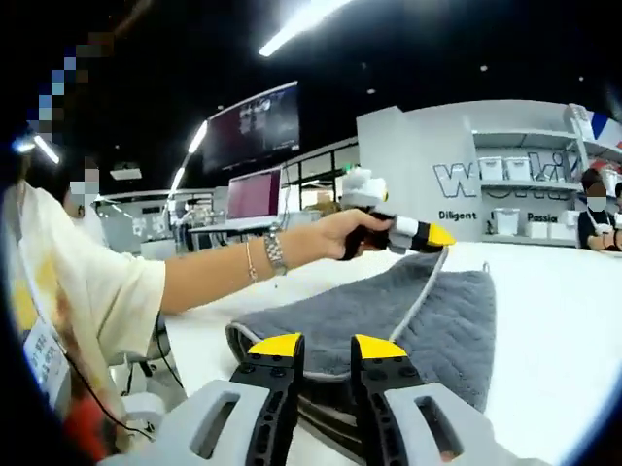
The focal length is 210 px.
From the lens, pixel (317, 349) is about 0.14 meters away.
From the lens, pixel (220, 285) is about 0.25 meters away.
From the lens, pixel (372, 115) is about 2.70 meters away.
From the lens, pixel (343, 148) is about 4.00 meters away.
From the lens, pixel (470, 119) is about 1.87 meters away.
